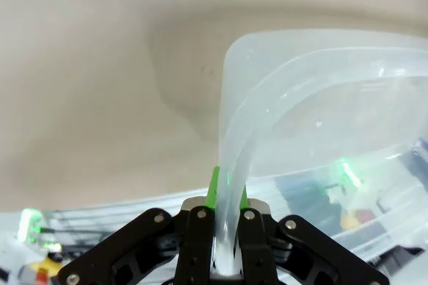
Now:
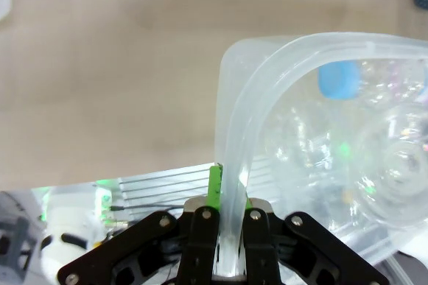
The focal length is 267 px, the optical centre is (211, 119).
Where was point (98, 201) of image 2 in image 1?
[24, 222]
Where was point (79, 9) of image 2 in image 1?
out of view
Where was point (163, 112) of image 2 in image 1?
[9, 141]
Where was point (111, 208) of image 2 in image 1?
[41, 230]
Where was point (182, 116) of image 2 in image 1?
[33, 146]
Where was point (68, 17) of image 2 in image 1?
out of view
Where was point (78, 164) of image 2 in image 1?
out of view
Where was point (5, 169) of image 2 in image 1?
out of view
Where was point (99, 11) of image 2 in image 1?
out of view
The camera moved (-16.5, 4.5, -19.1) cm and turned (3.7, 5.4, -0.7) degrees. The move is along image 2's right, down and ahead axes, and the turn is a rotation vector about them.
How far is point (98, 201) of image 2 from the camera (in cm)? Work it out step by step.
Same point in image 1: (24, 222)
Lens distortion: too large to triangulate
Estimated depth: about 56.7 cm
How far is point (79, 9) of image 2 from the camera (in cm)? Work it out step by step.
Same point in image 1: out of view, so can't triangulate
Estimated depth: about 29.2 cm
